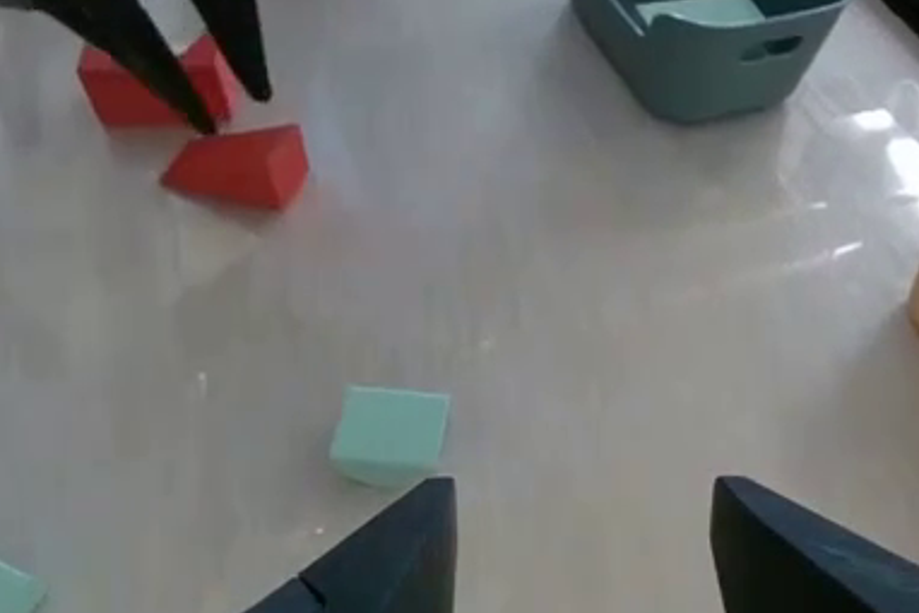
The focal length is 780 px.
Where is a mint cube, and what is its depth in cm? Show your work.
Position in the image: (393, 433)
Opposite edges: (339, 426), (440, 446)
Span in the image = √((440 − 339)² + (446 − 426)²) = 103 px
Actual span ≈ 3.6 cm
Distance = focal length × actual span / span in the image = 780 × 3.6 / 103 = 27.3 cm
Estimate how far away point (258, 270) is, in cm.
31.9
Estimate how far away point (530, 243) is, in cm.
33.5
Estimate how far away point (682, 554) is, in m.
0.270
